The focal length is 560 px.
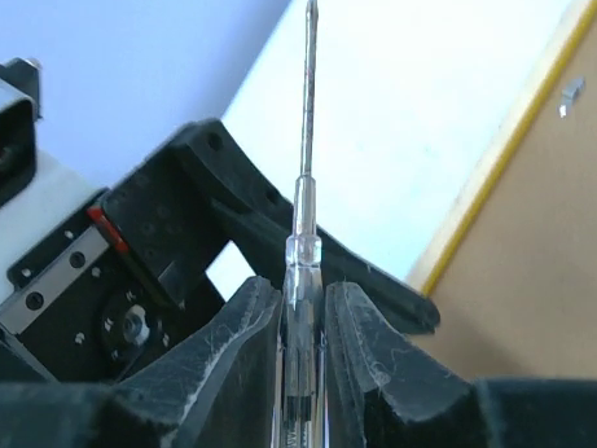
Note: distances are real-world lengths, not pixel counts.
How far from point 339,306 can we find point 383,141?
331 mm

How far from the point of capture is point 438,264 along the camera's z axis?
13.59 inches

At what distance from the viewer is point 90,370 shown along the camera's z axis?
0.20m

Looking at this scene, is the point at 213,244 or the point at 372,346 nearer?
the point at 372,346

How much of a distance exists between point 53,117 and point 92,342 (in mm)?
468

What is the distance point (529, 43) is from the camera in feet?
1.19

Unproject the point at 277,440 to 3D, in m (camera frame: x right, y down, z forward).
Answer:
(-0.004, 0.043, 0.111)

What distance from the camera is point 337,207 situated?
45.0cm

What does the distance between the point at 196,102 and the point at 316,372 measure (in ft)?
1.90

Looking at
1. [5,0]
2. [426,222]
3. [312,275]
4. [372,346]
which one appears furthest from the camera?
[5,0]

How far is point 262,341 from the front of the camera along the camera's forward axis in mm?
100

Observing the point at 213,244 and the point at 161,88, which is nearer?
the point at 213,244

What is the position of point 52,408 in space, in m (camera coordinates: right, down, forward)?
(-0.014, 0.011, 0.033)

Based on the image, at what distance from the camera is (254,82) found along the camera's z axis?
61.5cm

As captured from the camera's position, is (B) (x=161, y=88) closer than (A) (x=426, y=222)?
No

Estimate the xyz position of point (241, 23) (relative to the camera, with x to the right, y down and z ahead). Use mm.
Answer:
(-64, -227, 638)

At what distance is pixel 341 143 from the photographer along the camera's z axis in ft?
1.55

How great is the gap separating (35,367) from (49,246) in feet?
0.13

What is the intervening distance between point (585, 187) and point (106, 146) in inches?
20.14

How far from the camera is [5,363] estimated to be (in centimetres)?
16.0

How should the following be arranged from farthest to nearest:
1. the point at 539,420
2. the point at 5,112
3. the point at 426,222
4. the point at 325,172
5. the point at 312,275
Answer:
the point at 325,172 → the point at 426,222 → the point at 5,112 → the point at 312,275 → the point at 539,420

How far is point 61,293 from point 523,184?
254 millimetres

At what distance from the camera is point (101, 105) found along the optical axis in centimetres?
61.6
